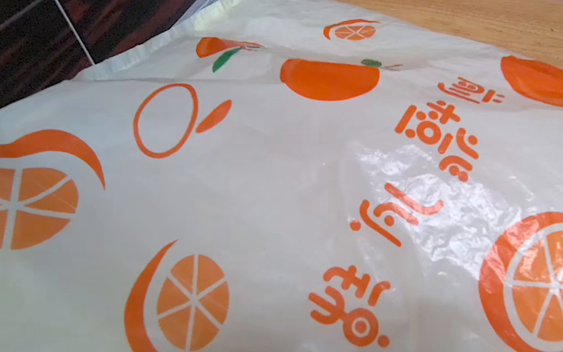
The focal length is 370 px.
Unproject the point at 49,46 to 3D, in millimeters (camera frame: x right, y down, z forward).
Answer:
(-155, -84, 318)

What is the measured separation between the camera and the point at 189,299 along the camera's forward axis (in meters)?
0.154

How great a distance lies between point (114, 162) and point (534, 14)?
1.076 ft

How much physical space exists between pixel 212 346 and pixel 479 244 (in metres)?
0.110

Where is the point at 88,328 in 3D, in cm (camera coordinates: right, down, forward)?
(-6.6, 5.2, 15.2)

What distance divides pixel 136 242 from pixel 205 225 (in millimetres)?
27

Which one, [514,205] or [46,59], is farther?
[46,59]

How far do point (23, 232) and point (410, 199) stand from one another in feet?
0.507

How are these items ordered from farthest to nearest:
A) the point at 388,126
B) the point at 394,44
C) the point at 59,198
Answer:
the point at 394,44 → the point at 59,198 → the point at 388,126

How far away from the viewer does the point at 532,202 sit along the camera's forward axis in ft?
0.460

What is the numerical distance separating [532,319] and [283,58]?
0.538ft

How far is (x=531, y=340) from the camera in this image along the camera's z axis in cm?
12.8

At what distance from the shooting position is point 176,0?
422 mm

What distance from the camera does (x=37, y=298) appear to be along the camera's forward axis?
15.9cm

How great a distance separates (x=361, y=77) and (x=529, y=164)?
0.278 ft

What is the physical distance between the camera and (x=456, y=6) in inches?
12.20

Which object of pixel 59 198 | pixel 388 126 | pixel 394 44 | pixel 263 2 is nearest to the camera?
pixel 388 126

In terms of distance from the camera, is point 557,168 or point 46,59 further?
point 46,59

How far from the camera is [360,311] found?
0.138 meters

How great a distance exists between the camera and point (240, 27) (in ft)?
0.944

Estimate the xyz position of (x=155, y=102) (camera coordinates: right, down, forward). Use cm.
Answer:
(-5.7, -3.2, 20.3)

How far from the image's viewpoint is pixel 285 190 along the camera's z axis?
16.3 cm

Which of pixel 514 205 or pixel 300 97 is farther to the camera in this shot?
pixel 300 97
